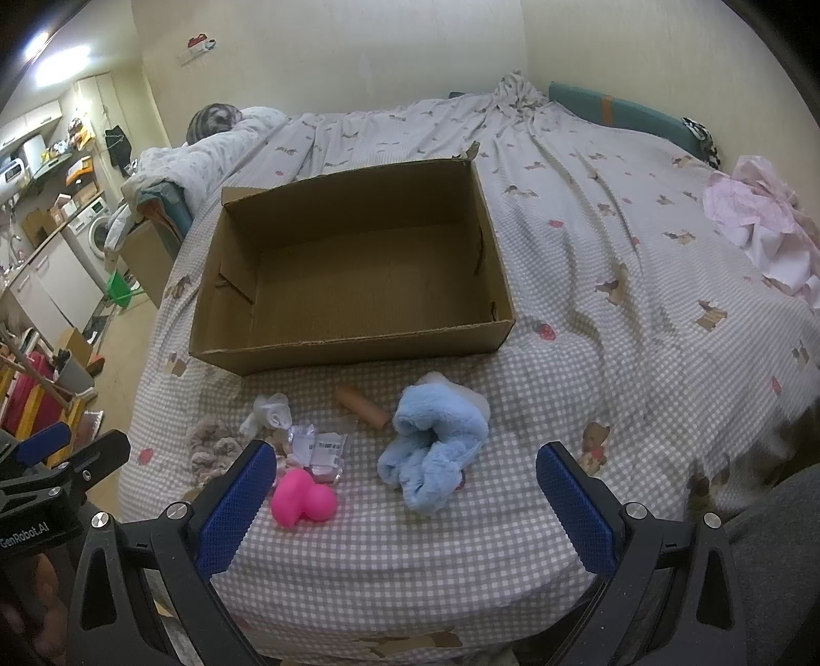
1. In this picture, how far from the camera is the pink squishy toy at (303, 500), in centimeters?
approx. 20.6 centimeters
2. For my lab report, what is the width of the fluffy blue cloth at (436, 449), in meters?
approx. 0.061 meters
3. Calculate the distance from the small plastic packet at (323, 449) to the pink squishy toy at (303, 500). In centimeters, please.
approx. 5.1 centimeters
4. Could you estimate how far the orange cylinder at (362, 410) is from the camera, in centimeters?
approx. 25.7 centimeters
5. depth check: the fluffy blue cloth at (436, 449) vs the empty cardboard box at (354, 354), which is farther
the empty cardboard box
